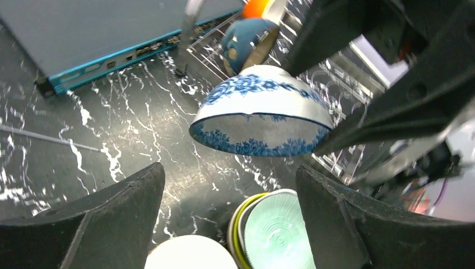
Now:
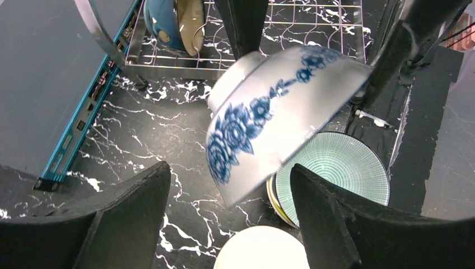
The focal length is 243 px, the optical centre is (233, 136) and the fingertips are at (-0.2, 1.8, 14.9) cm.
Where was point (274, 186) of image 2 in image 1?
[244, 222]
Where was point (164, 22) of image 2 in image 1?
[240, 46]
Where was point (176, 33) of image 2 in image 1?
[243, 59]
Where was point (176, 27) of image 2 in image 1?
[246, 54]
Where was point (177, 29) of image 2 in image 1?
[247, 56]
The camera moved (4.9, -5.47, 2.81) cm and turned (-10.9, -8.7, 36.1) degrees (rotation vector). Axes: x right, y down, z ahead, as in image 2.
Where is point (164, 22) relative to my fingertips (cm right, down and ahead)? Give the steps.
In image 1: (240, 46)
Lens distortion: small
Corrected for the turn = (240, 46) rotated by (10.9, 8.7, -36.1) degrees = (202, -5)
Shift in x = 202 - 164 = 38 px
Pixels from centre = 202 - 233 = -31 px
Depth = (focal length · move right - pixels from centre · move ahead) / shift = (243 · 4.9 - (-31) · 2.81) / 38 = (1190.7 - (-87.11)) / 38 = 1277.81 / 38 = 33.6 cm
Right of the camera ≈ -9.5 cm
Down from the camera ≈ -16.0 cm
From the fingertips = (right, down, depth) - fingertips = (-9.5, -16.0, 33.6) - (-0.2, 1.8, 14.9) = (-9.3, -17.8, 18.7) cm
Would the fingertips close on that exact spot? no
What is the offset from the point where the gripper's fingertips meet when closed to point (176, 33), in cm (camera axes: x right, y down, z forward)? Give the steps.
In image 1: (243, 59)
Lens distortion: small
Corrected for the turn = (243, 59) rotated by (10.9, 8.7, -36.1) degrees = (214, 5)
Shift in x = 214 - 176 = 38 px
Pixels from centre = 214 - 233 = -19 px
Depth = (focal length · move right - pixels from centre · move ahead) / shift = (243 · 4.9 - (-19) · 2.81) / 38 = (1190.7 - (-53.39)) / 38 = 1244.09 / 38 = 32.7 cm
Right of the camera = (x - centre x) · depth / focal length = (176 - 233) · 32.7 / 243 = -7.7 cm
Down from the camera = (y - centre y) · depth / focal length = (33 - 136) · 32.7 / 243 = -13.9 cm
From the fingertips = (right, down, depth) - fingertips = (-7.7, -13.9, 32.7) - (-0.2, 1.8, 14.9) = (-7.5, -15.7, 17.8) cm
Would the fingertips close on that exact spot? no
